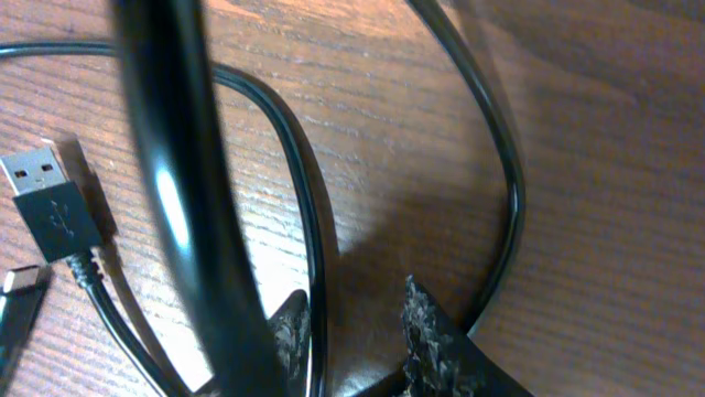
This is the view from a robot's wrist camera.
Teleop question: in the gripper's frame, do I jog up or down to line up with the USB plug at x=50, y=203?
up
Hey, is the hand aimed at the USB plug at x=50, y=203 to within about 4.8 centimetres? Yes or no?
no
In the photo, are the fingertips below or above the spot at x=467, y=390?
above
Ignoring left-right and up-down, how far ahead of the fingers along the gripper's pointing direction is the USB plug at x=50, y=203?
about 2.0 centimetres
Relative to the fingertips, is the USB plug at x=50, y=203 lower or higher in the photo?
higher
